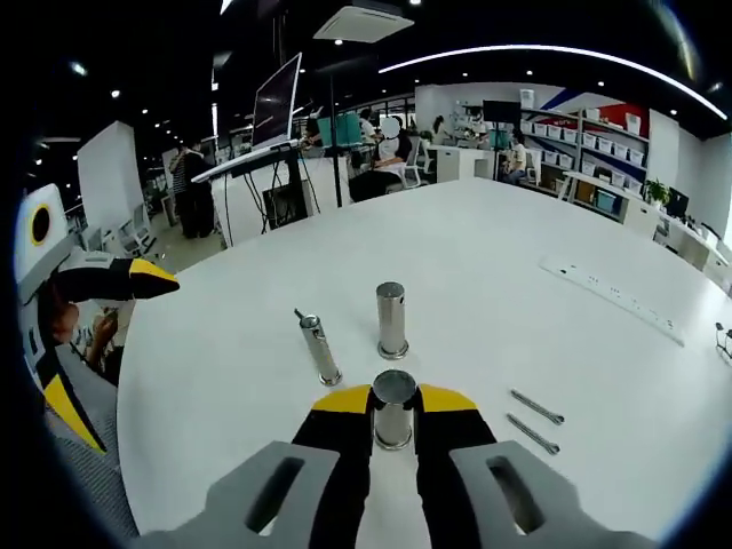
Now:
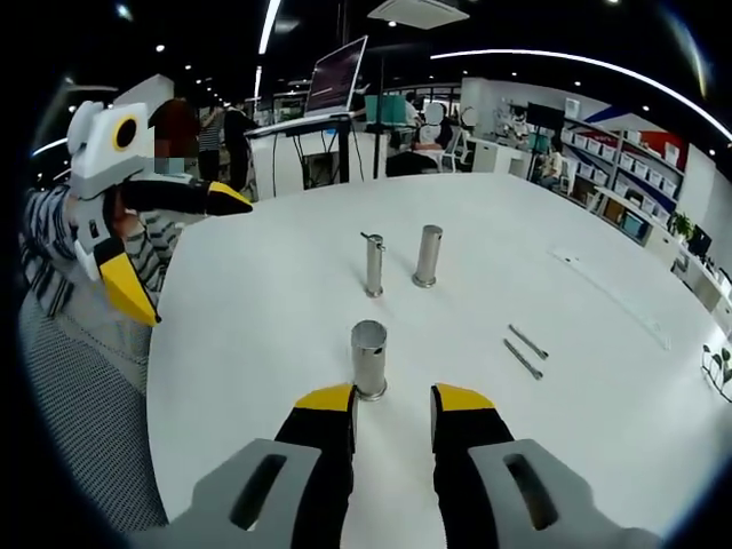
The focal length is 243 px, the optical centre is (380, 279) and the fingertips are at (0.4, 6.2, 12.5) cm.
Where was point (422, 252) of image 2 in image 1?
[384, 317]
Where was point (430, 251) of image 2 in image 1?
[394, 315]
